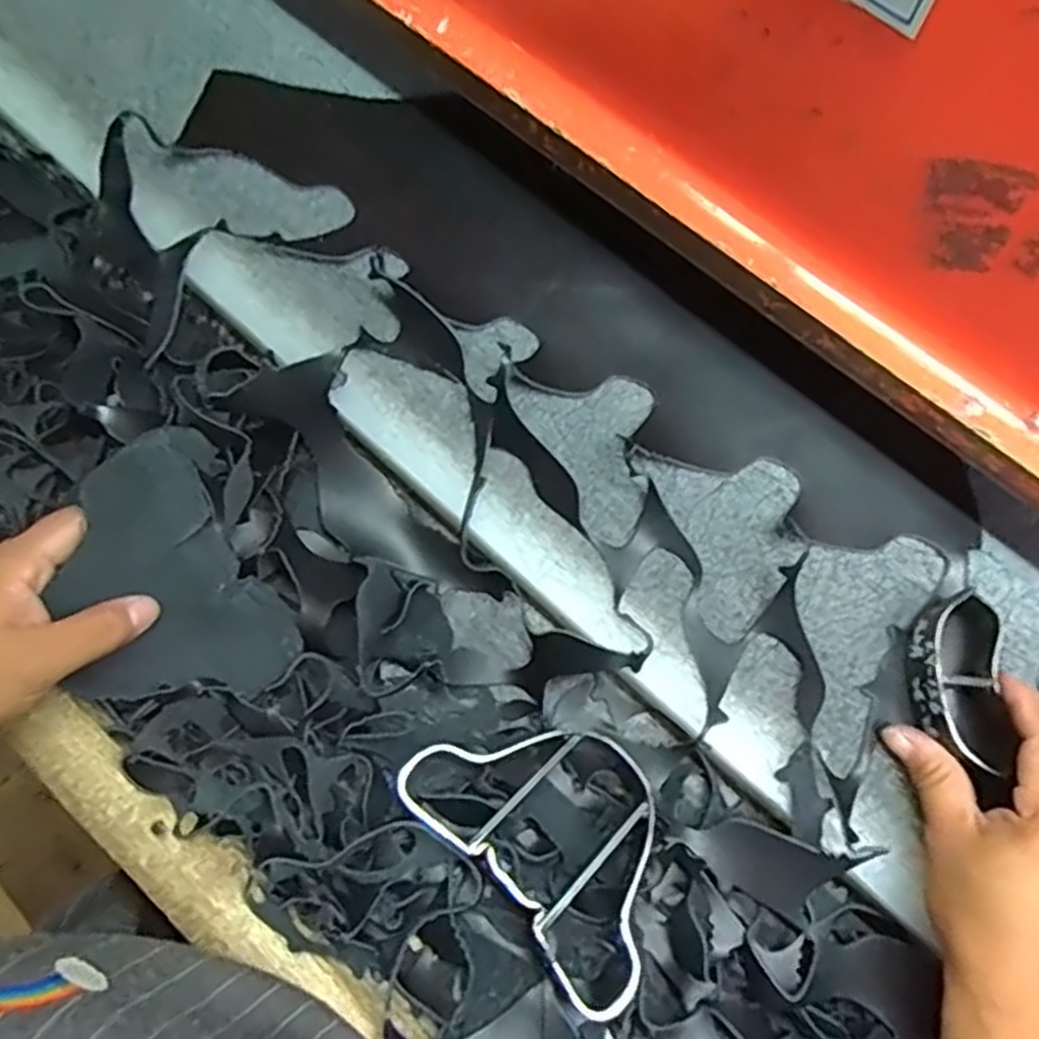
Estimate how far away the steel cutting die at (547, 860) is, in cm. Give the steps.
Edges: (416, 752), (626, 1010)
Real size ≈ 16.0 cm
Size in the image = √((626 - 416)² + (1010 - 752)²) = 333 px
Focal length ≈ 780 px
Depth = focal length × real size / size in the image = 780 × 16.0 / 333 = 37.5 cm
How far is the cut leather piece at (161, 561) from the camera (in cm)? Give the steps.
Edges: (171, 426), (171, 688)
Real size ≈ 13.0 cm
Size in the image = 688 - 426 = 262 px
Depth = focal length × real size / size in the image = 780 × 13.0 / 262 = 38.7 cm
